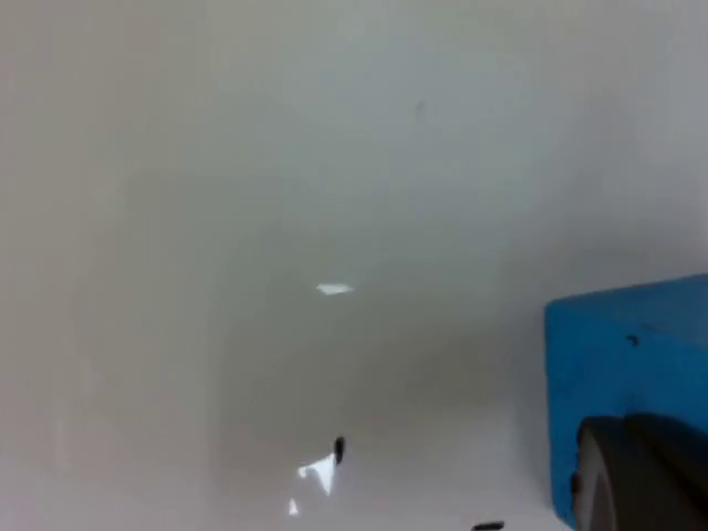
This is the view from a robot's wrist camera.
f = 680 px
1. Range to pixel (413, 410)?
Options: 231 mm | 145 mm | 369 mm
145 mm
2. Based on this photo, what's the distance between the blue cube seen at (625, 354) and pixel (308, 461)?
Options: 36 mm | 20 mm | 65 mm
65 mm
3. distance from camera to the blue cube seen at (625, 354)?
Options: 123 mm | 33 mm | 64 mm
123 mm
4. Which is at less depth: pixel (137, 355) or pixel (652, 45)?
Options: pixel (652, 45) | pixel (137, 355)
pixel (137, 355)
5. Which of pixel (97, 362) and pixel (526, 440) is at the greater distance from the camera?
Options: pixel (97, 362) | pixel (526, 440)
pixel (526, 440)
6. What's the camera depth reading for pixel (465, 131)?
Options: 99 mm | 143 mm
143 mm
